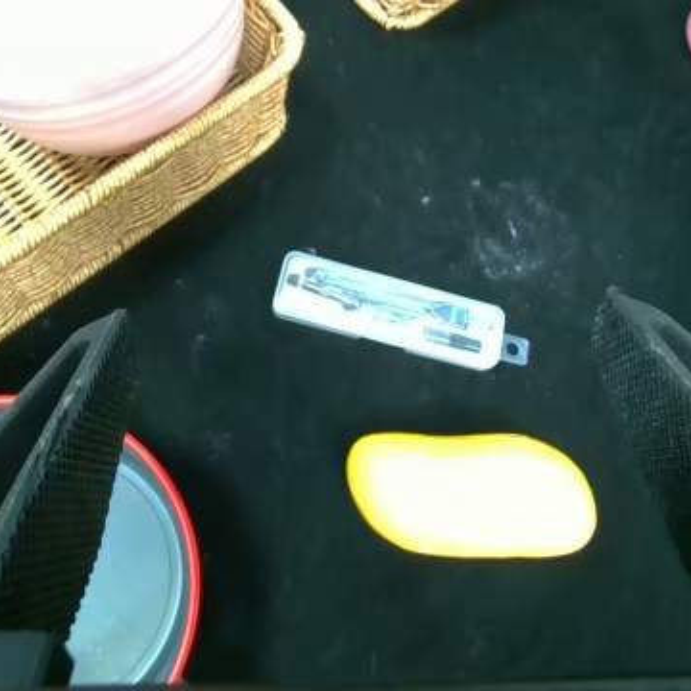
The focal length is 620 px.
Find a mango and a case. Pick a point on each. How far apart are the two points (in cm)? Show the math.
Mango: at (473, 496), depth ≈ 27.8 cm
Case: at (388, 313), depth ≈ 33.4 cm
Difference across the image ≈ 9.0 cm
Depth difference = 33.4 − 27.8 = 5.6 cm
Distance = √(difference across the image² + depth difference²) = √(9.0² + 5.6²) = 10.6 cm
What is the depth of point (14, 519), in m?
0.073
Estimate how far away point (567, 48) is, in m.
0.422
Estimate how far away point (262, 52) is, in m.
0.327
